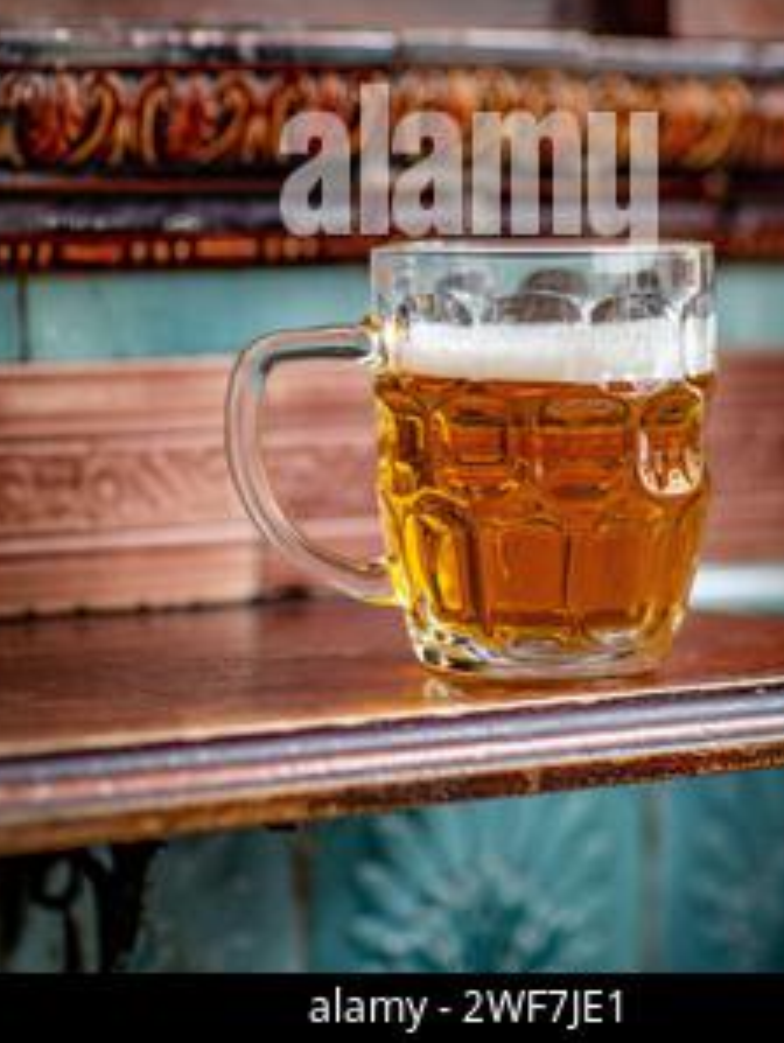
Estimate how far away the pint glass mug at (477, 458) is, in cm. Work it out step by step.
Edge pixels: (226, 458), (707, 458)
Physical size ≈ 13.6 cm
Size in pixels = 707 − 226 = 481 px
Focal length ≈ 3760 px
Depth = focal length × physical size / size in pixels = 3760 × 13.6 / 481 = 106.3 cm
